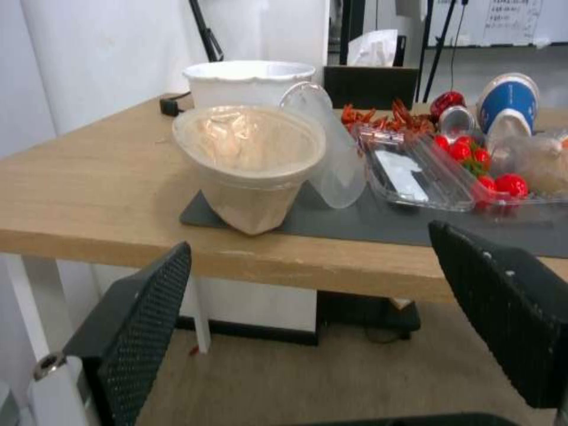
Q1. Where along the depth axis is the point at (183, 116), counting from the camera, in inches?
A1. 12.4 in

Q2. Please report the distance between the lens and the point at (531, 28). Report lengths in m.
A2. 2.185 m

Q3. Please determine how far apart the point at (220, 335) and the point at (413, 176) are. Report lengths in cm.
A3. 99.1 cm

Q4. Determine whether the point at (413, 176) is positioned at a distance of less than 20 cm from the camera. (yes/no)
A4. no

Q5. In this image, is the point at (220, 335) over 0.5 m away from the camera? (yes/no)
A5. yes

